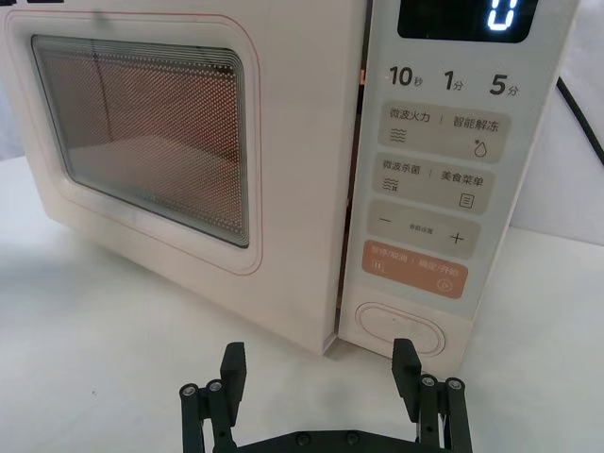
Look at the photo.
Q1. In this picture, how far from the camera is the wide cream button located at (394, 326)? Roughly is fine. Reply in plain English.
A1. The distance between the lens and the wide cream button located at (394, 326) is 9 inches.

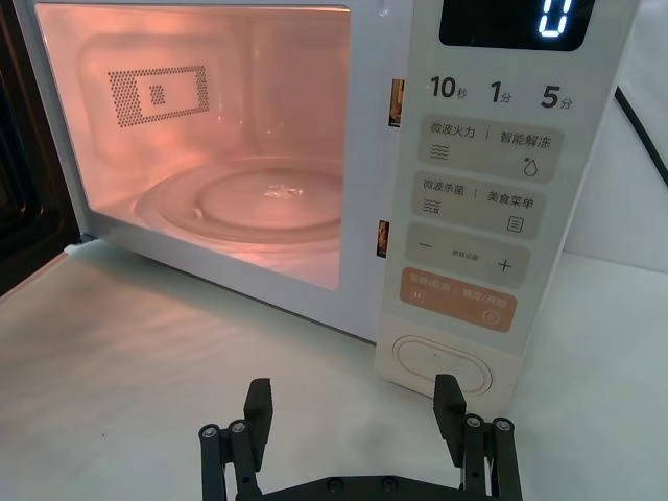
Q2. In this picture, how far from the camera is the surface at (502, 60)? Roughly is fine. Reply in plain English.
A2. The distance between the lens and the surface at (502, 60) is 6 inches.

